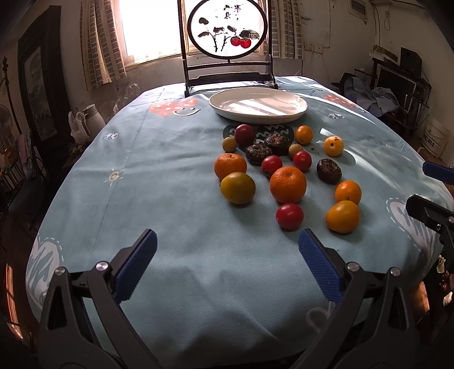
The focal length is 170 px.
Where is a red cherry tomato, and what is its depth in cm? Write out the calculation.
Position in the image: (289, 215)
Endpoints: (289, 203), (289, 230)
Span in the image = 230 - 203 = 27 px
Real span ≈ 2.8 cm
Distance = focal length × real span / span in the image = 170 × 2.8 / 27 = 17.6 cm
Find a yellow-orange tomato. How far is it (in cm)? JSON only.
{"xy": [349, 190], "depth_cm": 17.5}
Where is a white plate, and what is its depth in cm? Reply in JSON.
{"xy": [254, 105], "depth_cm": 44.4}
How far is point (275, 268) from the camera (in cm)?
14.3
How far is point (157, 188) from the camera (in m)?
0.240
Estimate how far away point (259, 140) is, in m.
0.322
